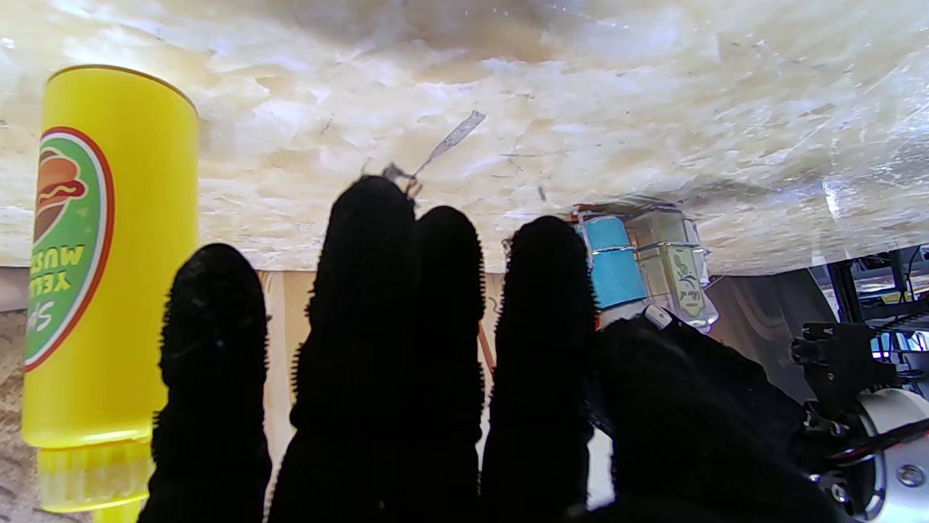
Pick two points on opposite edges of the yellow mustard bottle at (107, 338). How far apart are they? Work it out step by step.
Real size ≈ 14.0 cm
Opposite edges: (93, 520), (128, 70)
Size in the image = √((128 - 93)² + (520 - 70)²) = 451 px
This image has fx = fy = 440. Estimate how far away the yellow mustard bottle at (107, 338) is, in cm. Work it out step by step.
Distance = focal length · real size / size in the image = 440 · 14.0 / 451 = 13.7 cm
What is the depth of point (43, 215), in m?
0.131
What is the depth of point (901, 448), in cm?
23.8
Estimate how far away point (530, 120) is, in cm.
20.0
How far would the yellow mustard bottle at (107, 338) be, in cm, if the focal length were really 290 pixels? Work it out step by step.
Distance = focal length · real size / size in the image = 290 · 14.0 / 451 = 9.0 cm
